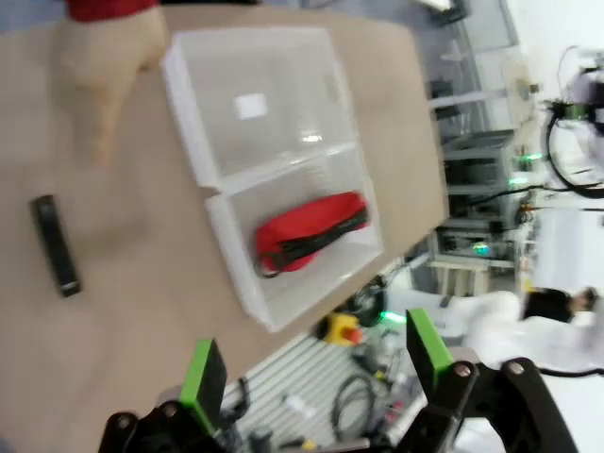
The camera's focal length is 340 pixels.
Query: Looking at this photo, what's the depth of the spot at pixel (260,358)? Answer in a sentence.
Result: Its depth is about 56.3cm.
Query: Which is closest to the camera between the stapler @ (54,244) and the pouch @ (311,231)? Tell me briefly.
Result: Looks like the stapler.
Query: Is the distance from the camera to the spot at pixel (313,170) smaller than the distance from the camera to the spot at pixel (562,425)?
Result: no
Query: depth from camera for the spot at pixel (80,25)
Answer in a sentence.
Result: It's about 31.5cm away.
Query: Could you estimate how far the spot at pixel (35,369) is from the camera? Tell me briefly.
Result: Close to 29.5cm.
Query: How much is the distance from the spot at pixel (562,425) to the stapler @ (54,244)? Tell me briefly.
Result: Approximately 42.1cm.
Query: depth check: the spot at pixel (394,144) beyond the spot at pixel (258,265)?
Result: yes
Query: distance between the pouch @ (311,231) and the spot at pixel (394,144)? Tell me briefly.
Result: Somewhere around 41.9cm.
